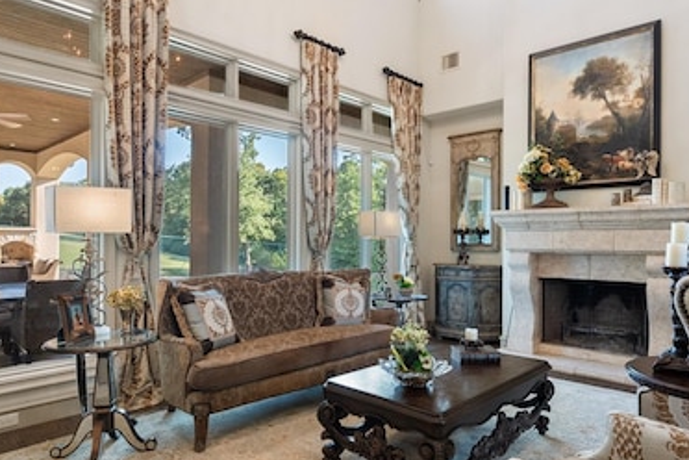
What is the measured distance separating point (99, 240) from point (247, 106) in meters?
1.98

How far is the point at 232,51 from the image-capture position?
483 cm

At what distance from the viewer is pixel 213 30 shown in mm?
4665

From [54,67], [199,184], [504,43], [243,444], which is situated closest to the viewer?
[243,444]

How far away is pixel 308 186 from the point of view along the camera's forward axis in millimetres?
5459

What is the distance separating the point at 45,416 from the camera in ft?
11.7

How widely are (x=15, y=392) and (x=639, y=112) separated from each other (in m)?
6.12

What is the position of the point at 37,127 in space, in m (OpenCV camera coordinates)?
(-2.49, -0.83, 4.00)

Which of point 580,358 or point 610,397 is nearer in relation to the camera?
point 610,397

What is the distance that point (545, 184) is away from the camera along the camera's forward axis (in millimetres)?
5458

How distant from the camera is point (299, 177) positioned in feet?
18.2

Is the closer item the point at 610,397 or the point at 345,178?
the point at 610,397

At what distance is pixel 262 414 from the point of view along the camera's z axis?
3711 millimetres

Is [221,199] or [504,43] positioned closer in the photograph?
[221,199]

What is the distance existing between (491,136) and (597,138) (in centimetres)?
158

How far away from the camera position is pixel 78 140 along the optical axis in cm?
403

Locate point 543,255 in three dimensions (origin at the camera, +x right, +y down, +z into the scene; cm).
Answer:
(234, 30, 575)

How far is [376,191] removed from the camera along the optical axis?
6.97 meters

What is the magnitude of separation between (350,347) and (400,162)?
338 centimetres

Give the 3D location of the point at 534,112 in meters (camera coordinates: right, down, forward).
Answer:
(2.23, -1.38, 5.83)

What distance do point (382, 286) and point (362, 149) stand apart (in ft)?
6.18

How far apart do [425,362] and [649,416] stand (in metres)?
1.21

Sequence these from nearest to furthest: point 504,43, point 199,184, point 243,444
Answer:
point 243,444 → point 199,184 → point 504,43
